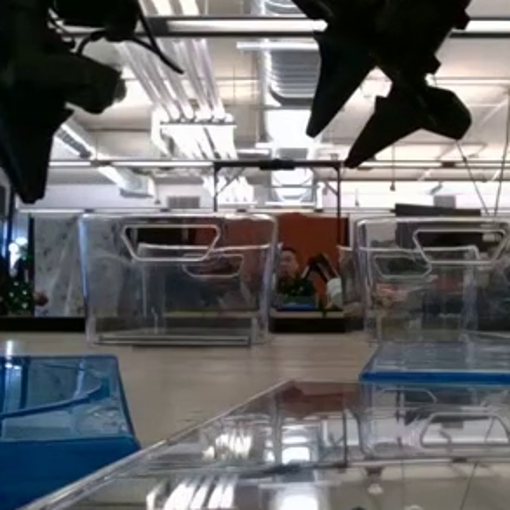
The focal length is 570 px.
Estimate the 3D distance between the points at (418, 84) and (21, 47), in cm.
30.1
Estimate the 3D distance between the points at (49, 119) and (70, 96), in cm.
6.7
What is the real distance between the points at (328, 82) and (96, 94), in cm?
22.0
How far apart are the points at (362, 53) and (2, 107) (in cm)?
27.7
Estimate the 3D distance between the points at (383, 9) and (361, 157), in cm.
11.5
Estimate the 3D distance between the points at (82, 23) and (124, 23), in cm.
3.7
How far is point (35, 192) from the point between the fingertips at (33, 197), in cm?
1.5
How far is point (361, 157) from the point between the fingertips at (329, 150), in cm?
2.8
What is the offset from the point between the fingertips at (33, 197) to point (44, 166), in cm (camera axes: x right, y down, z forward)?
1.4, -2.5, -1.3
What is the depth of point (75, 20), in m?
0.508
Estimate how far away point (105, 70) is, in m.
0.514
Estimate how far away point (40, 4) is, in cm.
48.4
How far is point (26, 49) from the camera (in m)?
0.406
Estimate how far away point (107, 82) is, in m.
0.514
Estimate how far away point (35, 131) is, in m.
0.471
